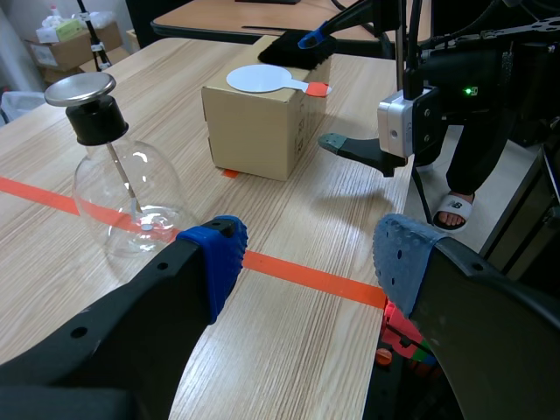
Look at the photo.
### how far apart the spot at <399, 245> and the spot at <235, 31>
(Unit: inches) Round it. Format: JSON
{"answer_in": 30}

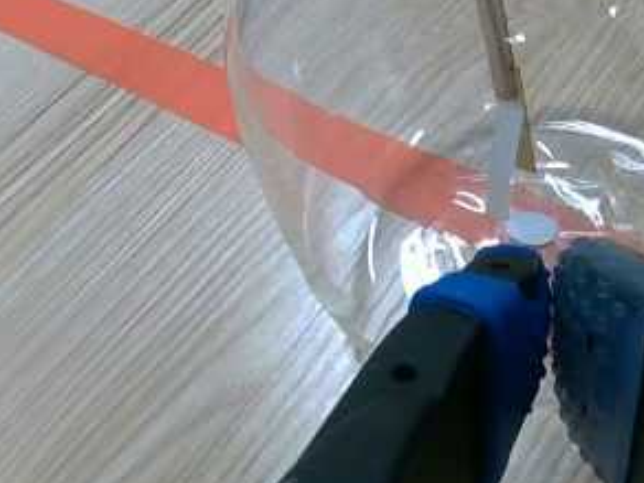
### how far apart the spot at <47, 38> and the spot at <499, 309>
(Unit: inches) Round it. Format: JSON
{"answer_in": 9}

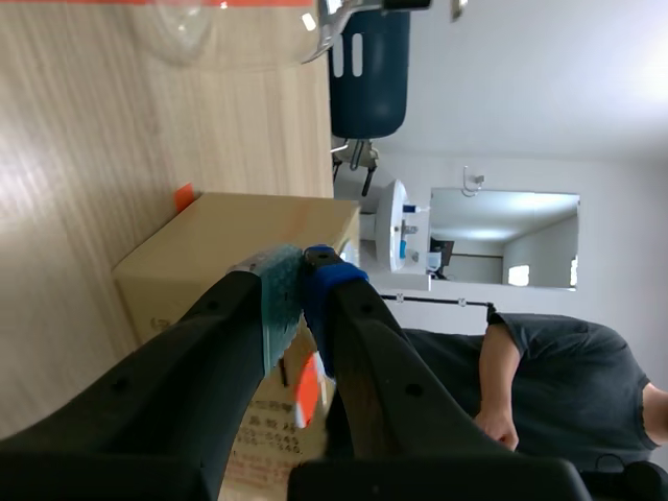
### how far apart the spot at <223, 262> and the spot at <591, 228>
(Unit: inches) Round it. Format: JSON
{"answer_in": 116}

